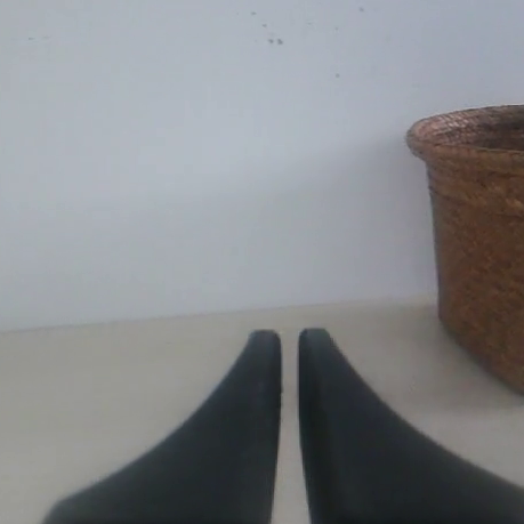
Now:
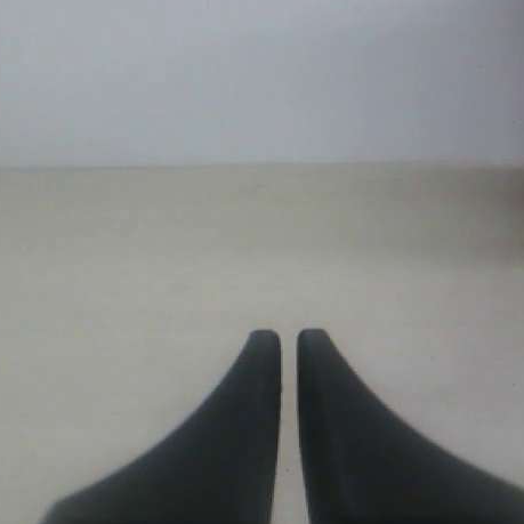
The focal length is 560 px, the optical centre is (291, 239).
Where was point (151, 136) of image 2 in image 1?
[64, 301]
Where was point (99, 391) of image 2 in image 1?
out of view
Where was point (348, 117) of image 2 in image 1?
[262, 269]
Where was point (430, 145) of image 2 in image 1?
[341, 290]
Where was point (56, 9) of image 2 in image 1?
out of view
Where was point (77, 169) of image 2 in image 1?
out of view
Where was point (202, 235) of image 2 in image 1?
[119, 411]
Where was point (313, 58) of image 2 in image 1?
[224, 220]
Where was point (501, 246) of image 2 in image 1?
[415, 394]
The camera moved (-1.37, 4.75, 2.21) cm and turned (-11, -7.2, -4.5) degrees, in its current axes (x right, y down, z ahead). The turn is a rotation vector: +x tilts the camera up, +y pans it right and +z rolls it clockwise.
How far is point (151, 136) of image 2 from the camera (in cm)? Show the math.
Match in image 1: (64, 301)
Lens distortion: small
With the camera's turn undone = (64, 301) rotated by (11, 7.2, 4.5) degrees = (143, 178)
Disparity in y = 178 − 136 = 42 px
Pixels from centre = 178 − 239 = -61 px
Depth = (focal length × move down − pixels from centre × move ahead) / disparity = (560 × 4.75 − (-61) × 2.21) / 42 = (2660 − (-134.81)) / 42 = 2794.81 / 42 = 66.5 cm
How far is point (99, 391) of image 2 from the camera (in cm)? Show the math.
Match in image 1: out of view, so can't triangulate
Estimated depth ≈ 36.7 cm
